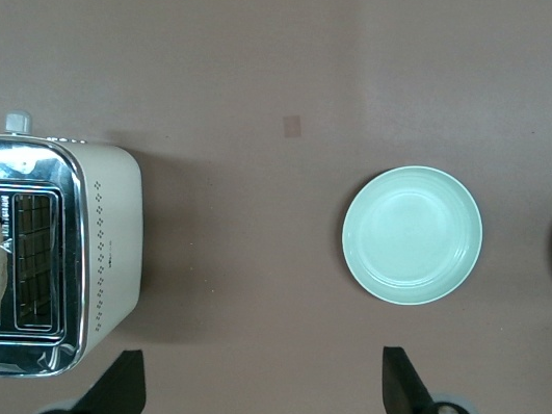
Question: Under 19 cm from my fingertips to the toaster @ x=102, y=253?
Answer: No

